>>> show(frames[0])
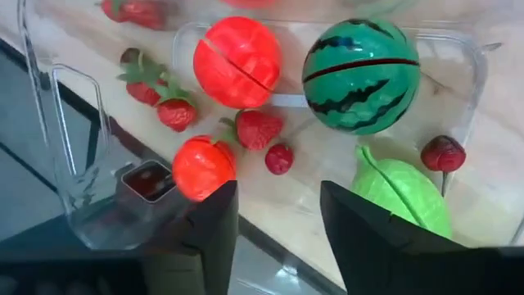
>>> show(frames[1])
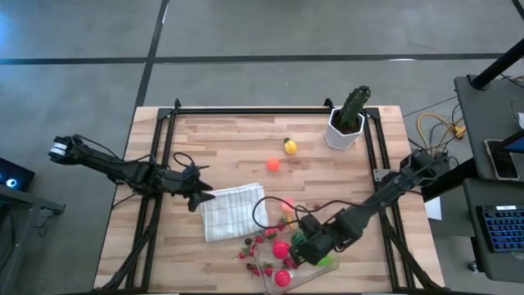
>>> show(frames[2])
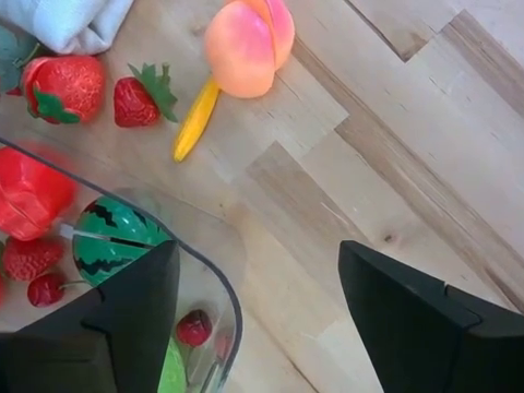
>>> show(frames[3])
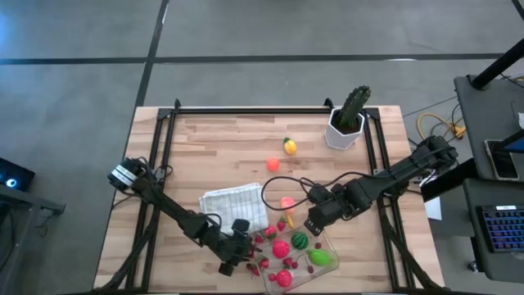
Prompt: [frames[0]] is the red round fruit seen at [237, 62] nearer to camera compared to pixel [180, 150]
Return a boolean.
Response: True

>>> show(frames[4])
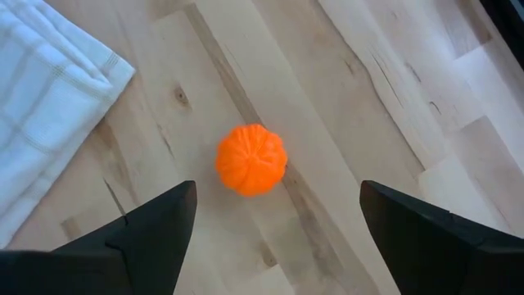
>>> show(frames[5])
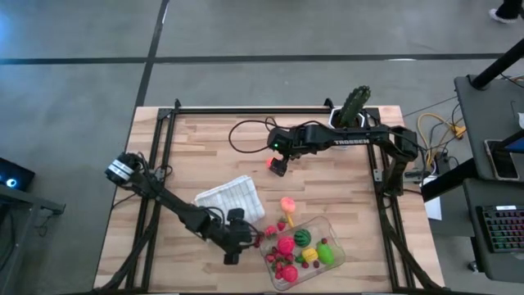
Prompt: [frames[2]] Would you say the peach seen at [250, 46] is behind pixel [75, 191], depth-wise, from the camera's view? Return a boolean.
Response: False

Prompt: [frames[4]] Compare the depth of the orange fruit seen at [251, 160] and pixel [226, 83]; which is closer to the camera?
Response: The orange fruit seen at [251, 160].

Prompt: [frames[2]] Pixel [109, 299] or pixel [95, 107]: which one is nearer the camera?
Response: Pixel [109, 299].

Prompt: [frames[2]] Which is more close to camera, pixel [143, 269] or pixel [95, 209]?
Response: Pixel [143, 269].

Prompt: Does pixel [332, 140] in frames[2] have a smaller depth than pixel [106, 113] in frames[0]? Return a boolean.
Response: True

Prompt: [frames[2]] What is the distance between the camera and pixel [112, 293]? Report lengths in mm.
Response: Around 69 millimeters.

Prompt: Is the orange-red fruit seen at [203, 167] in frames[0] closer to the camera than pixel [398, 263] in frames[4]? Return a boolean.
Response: False

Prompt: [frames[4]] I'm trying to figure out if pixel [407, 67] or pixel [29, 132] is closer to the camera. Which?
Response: Pixel [29, 132].

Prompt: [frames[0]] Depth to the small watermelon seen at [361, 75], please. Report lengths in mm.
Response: Around 124 millimeters.

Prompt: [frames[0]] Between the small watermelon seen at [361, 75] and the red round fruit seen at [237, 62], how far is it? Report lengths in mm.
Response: Around 67 millimeters.

